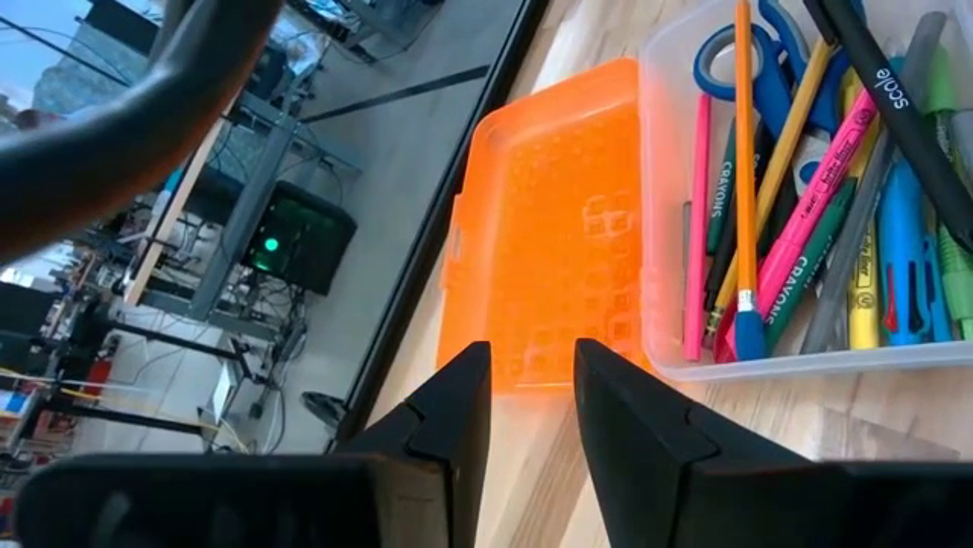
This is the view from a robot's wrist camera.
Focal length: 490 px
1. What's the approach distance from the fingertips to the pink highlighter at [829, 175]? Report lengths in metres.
0.110
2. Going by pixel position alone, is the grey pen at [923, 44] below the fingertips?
no
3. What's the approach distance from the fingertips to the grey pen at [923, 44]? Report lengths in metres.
0.121
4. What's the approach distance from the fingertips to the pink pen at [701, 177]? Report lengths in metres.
0.169
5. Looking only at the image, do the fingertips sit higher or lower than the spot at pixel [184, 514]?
higher
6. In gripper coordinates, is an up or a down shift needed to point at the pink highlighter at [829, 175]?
up
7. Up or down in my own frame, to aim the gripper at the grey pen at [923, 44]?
up
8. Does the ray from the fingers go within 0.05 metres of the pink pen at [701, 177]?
no
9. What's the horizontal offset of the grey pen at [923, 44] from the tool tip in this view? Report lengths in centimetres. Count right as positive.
16.4
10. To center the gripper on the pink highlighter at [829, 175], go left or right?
right
